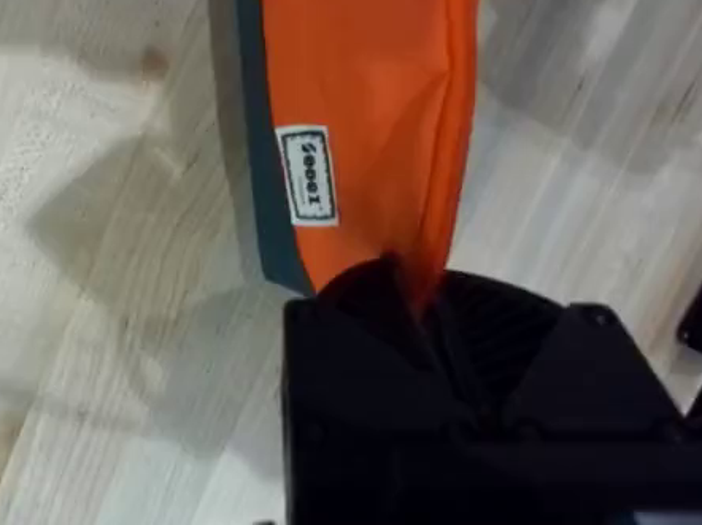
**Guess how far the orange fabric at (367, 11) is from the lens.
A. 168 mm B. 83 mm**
A

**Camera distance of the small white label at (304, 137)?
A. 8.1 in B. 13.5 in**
A

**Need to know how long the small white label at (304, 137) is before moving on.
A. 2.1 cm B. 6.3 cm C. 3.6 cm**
C

